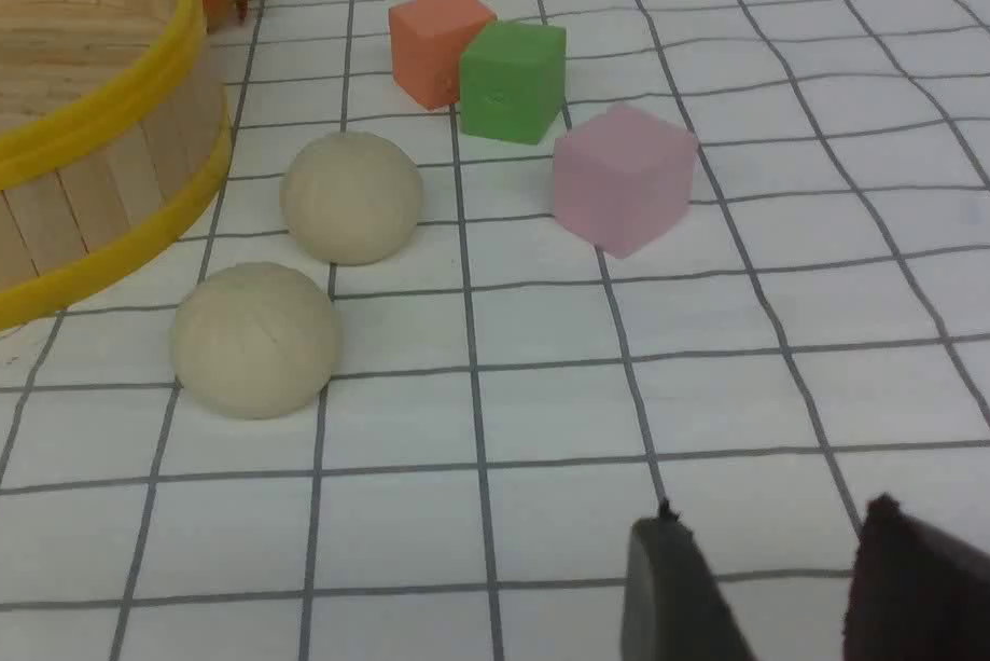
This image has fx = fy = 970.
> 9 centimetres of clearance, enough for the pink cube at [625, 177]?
Yep.
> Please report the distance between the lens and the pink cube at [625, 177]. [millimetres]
321 millimetres.
